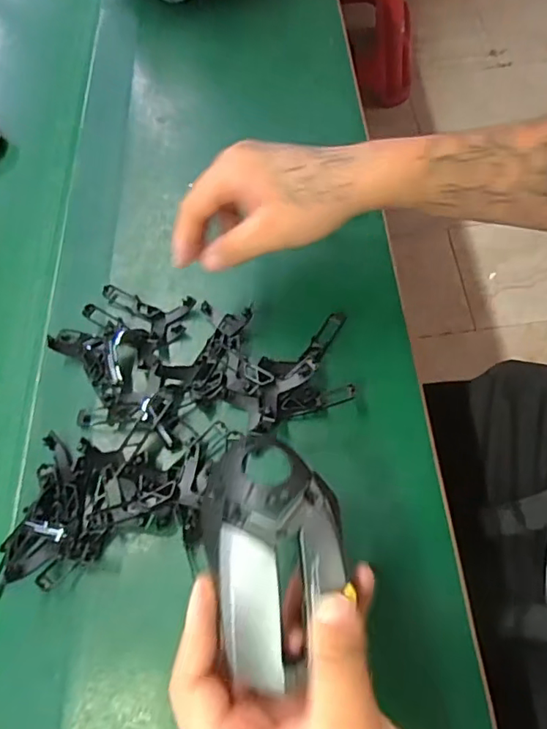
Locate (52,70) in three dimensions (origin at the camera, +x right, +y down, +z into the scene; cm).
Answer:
(-25.5, -34.5, 62.4)

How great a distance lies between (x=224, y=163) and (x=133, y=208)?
198 millimetres

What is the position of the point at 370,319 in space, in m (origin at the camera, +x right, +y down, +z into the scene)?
(0.082, -0.039, 0.440)

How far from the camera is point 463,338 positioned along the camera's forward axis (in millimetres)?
1191

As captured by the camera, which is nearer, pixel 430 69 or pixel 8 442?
pixel 8 442

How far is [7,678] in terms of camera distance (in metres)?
0.367

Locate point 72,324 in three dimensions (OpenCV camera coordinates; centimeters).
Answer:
(-15.8, -3.5, 44.5)

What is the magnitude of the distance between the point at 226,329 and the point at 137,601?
199 mm

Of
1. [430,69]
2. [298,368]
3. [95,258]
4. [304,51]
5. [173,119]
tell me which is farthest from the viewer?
[430,69]

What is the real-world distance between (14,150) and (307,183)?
15.18 inches

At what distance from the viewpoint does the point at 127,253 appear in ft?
1.606

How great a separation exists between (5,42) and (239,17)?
286 millimetres

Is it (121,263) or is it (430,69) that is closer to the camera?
(121,263)

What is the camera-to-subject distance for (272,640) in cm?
26.3

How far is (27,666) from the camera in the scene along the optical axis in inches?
14.42

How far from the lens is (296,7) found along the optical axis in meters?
0.640

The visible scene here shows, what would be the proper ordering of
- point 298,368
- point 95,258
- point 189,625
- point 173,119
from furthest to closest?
point 173,119, point 95,258, point 298,368, point 189,625

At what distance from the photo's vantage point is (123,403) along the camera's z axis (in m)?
0.421

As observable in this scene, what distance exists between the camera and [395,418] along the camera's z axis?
40.8 cm

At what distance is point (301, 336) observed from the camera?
1.442ft

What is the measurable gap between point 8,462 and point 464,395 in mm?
468

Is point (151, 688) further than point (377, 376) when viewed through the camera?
No

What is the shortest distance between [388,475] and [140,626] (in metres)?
0.189
